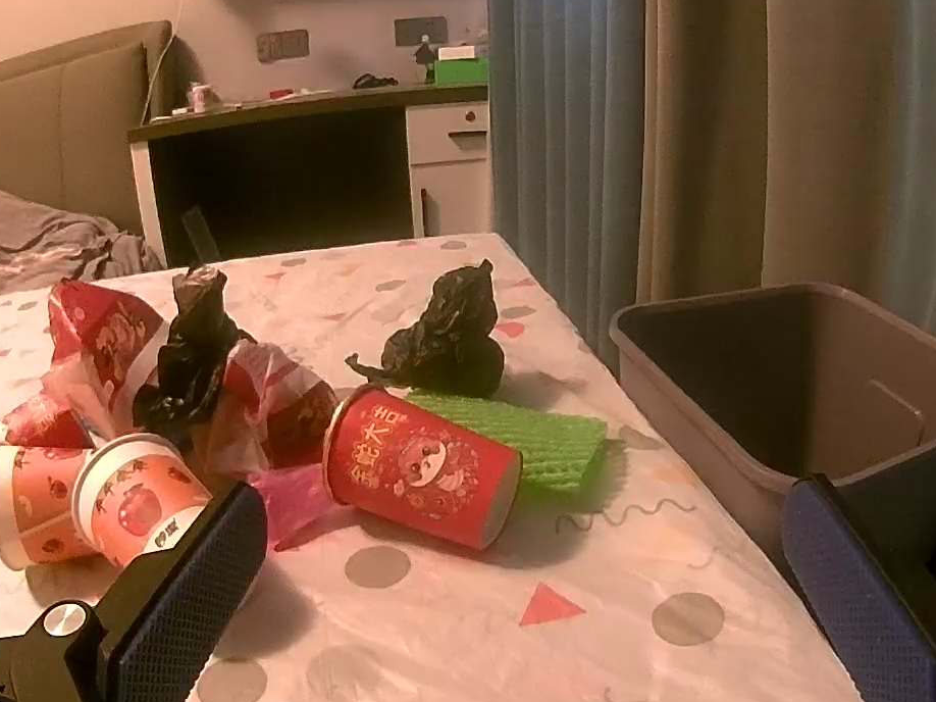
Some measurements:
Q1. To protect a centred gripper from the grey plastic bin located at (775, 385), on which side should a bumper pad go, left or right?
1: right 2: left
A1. 1

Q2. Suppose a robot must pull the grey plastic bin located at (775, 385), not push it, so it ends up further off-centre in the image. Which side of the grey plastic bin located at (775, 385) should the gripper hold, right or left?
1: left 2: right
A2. 2

